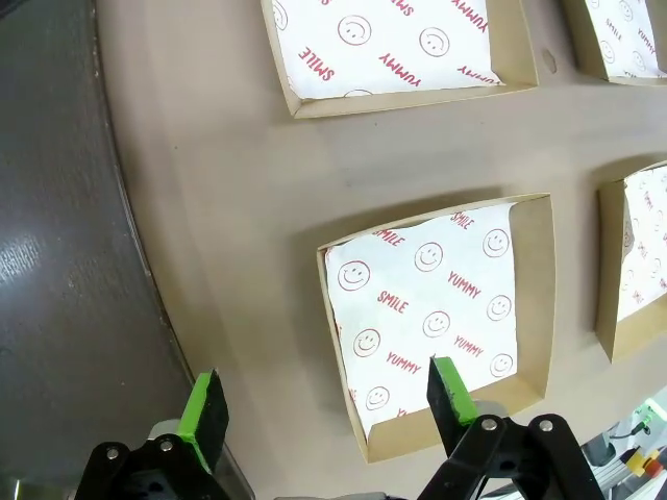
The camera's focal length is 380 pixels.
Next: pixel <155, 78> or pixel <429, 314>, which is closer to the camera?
Pixel <155, 78>
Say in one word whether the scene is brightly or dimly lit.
Brightly
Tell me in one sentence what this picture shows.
A gripper with black and green fingers is above a tan surface holding several shallow cardboard trays lined with printed white paper.
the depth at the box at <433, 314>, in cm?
22.3 cm
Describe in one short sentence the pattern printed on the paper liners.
The white paper has red smiley faces and the words "SMILE" and "YUMMY" printed on it.
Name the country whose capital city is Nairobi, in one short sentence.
Nairobi is the capital of Kenya.
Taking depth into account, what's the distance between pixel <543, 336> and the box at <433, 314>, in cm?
7.7 cm
